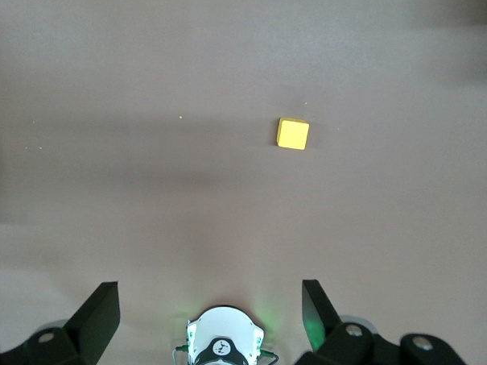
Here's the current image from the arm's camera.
From the tips of the fingers, how far forward along the approach axis is the yellow block? A rough figure will do.

42 centimeters.

What's the horizontal offset of the yellow block from the tool tip in this view? A rough figure will do.

Right by 13 centimeters.

